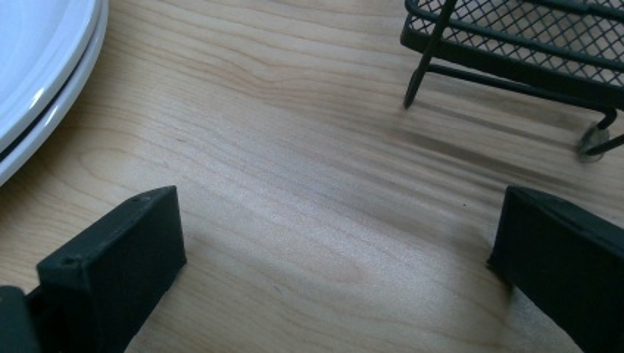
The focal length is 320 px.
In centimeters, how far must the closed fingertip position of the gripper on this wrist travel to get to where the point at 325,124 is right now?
2.6

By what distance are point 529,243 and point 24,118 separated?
0.449 ft

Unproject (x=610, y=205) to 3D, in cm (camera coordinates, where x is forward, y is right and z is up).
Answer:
(10.2, 9.6, -0.9)

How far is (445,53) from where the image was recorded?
92mm

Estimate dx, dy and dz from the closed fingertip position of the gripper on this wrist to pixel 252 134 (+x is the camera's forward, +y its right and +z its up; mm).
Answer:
(3, -30, 22)

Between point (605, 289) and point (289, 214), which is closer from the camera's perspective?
point (605, 289)

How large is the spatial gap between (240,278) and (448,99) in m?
0.098

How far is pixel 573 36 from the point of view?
135mm

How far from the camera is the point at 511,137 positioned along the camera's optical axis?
0.114 meters

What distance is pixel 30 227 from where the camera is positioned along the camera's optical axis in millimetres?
100

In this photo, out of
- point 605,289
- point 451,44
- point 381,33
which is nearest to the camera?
point 605,289

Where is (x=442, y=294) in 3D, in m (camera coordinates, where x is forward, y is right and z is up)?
(0.090, 0.037, -0.034)

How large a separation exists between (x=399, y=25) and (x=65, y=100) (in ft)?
0.429

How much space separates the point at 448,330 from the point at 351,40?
11.4cm

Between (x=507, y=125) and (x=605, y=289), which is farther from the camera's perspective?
(x=507, y=125)

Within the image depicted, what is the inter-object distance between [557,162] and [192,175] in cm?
12.5

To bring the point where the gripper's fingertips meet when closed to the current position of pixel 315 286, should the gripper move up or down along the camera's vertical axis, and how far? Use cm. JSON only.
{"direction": "down", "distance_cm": 2.5}

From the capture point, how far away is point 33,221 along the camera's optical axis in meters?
0.101

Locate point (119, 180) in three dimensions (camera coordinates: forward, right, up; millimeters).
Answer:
(108, -65, -1)

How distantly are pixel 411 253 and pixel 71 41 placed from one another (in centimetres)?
12.7

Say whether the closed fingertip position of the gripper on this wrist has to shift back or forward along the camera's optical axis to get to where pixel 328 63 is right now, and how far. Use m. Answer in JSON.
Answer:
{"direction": "forward", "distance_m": 0.018}

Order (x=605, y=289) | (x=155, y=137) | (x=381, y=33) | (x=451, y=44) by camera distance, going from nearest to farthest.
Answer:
(x=605, y=289), (x=451, y=44), (x=155, y=137), (x=381, y=33)

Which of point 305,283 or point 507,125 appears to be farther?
point 507,125

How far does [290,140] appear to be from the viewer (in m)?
0.114

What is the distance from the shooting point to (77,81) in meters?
0.104

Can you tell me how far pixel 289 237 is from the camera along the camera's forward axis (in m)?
0.098

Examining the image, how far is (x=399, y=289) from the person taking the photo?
3.58 inches
